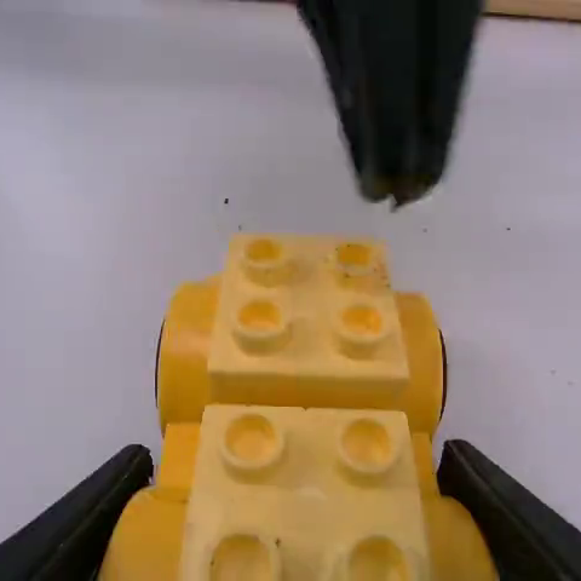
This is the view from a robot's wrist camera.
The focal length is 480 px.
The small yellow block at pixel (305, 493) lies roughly 1.3 inches from the fingertips.
